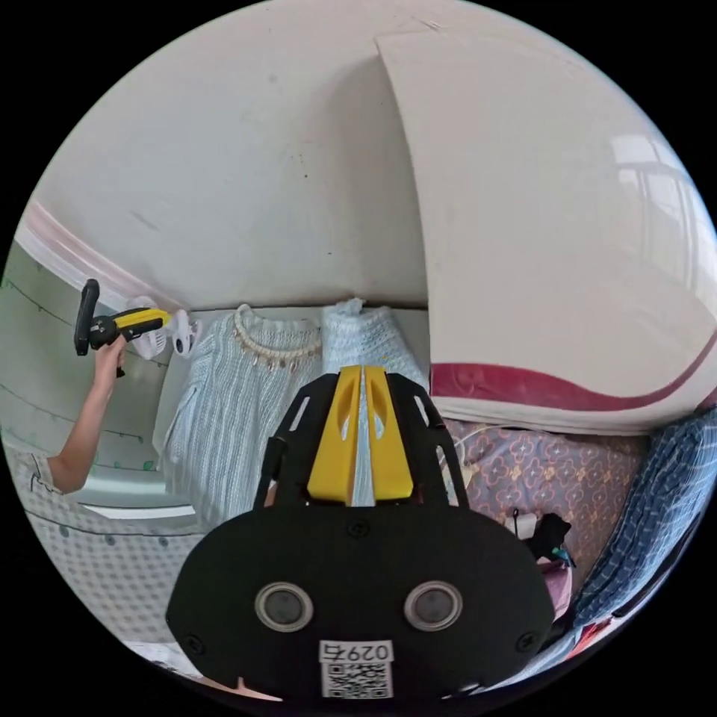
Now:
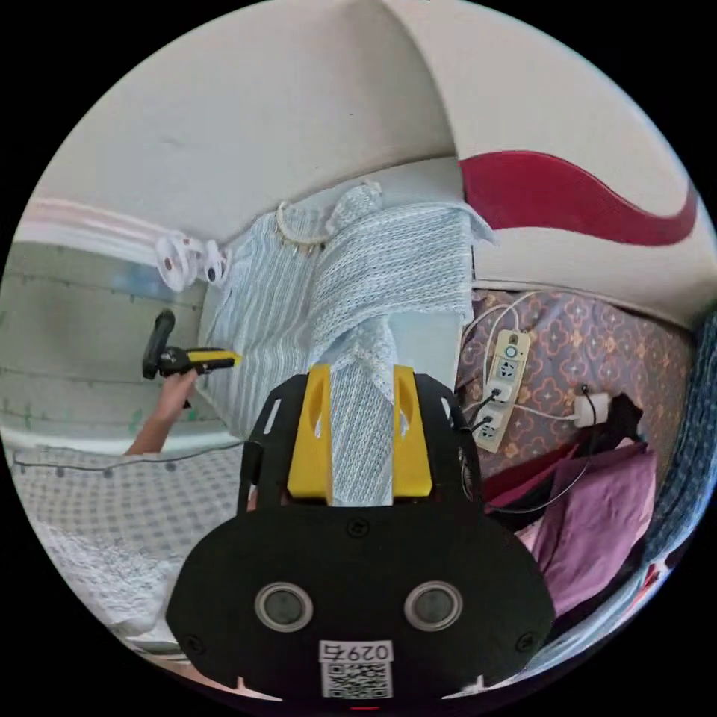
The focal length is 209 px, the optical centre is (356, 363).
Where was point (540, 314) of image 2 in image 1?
[486, 449]
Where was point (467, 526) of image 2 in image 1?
on the gripper
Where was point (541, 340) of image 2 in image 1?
[483, 472]
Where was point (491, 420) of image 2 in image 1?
hidden
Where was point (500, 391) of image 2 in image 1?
hidden
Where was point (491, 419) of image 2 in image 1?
hidden
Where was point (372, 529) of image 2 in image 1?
on the gripper
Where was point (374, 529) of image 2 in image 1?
on the gripper
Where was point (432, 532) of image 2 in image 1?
on the gripper
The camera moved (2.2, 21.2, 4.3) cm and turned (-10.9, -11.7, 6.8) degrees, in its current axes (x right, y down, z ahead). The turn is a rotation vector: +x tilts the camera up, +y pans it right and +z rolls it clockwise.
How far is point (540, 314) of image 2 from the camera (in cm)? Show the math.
Match in image 1: (486, 449)
Lens distortion: too large to triangulate
Estimated depth ≈ 36.7 cm
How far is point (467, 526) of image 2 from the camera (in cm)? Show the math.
Match in image 1: it moves with the camera, so can't triangulate
Estimated depth ≈ 4.1 cm
